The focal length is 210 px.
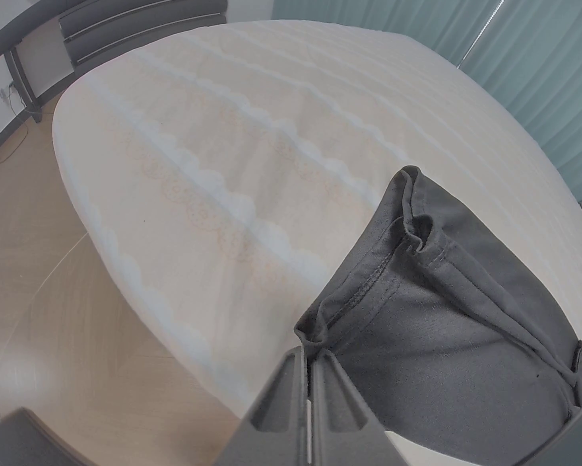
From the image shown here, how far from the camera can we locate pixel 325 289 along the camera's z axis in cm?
11.5

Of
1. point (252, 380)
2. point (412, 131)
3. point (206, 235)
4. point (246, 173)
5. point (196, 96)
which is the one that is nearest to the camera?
point (252, 380)

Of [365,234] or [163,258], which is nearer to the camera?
[163,258]

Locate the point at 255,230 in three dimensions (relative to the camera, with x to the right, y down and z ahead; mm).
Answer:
(-21, -2, 124)

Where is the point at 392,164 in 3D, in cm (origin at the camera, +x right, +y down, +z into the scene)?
(9.3, -6.4, 17.3)

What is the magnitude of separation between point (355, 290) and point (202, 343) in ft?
0.300

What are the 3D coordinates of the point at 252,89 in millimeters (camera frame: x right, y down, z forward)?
(-42, -146, 188)

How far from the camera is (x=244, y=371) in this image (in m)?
0.093

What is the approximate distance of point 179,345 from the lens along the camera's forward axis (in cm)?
9.8

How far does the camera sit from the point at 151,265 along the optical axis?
0.108 m

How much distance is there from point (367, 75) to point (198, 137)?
0.926 feet

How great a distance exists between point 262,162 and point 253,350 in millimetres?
121

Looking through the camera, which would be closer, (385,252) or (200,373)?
(200,373)

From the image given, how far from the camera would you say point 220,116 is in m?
0.162

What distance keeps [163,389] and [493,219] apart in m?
0.719

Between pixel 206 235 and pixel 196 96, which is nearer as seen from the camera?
pixel 206 235

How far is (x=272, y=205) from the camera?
133mm

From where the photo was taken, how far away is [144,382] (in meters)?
0.384

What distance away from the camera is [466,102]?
0.368 metres

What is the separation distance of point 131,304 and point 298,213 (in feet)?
0.406

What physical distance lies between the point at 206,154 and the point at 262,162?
0.138 feet

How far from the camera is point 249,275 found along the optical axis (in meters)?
0.112

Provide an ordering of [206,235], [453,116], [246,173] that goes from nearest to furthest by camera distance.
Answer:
[206,235] < [246,173] < [453,116]
